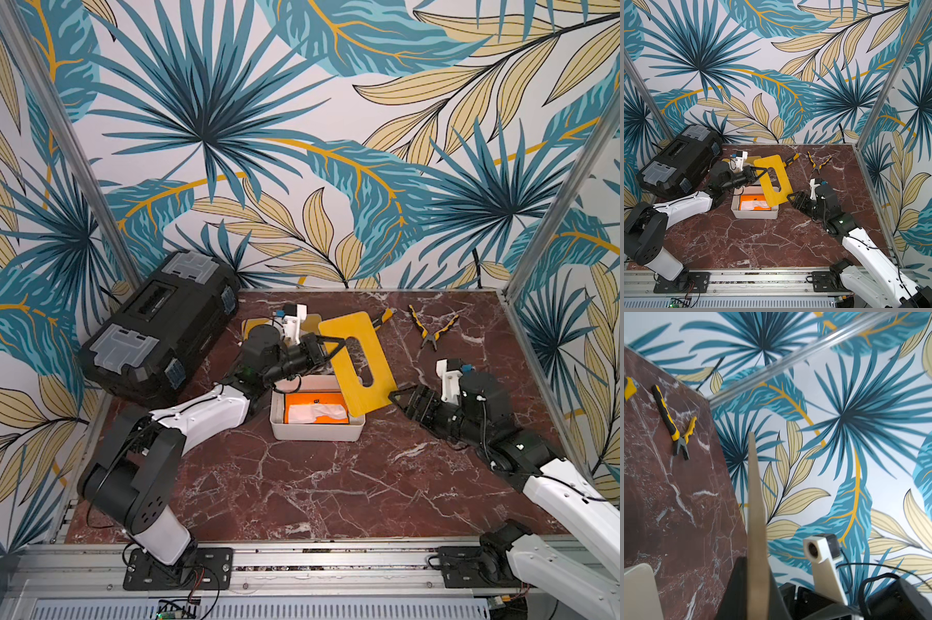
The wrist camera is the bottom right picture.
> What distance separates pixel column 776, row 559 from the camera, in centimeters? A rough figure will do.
71
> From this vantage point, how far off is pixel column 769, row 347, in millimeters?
588
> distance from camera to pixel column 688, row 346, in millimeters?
435
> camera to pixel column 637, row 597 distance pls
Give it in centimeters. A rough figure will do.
16
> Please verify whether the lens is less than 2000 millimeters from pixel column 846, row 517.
yes
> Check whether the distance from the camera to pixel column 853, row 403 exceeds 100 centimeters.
no
